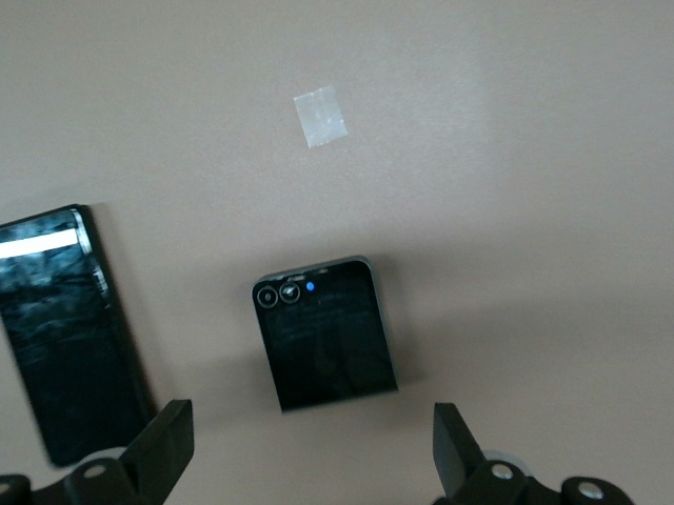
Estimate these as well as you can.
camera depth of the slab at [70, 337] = 0.247 m
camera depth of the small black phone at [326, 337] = 0.235 m
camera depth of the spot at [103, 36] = 0.231 m
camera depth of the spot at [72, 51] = 0.233 m
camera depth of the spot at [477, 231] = 0.236 m
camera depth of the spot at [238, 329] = 0.251 m
